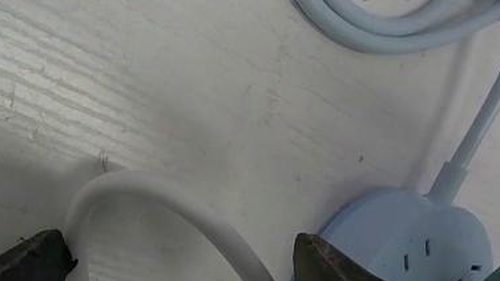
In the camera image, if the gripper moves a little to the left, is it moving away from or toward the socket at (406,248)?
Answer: away from
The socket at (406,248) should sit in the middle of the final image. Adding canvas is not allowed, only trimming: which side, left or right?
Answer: left
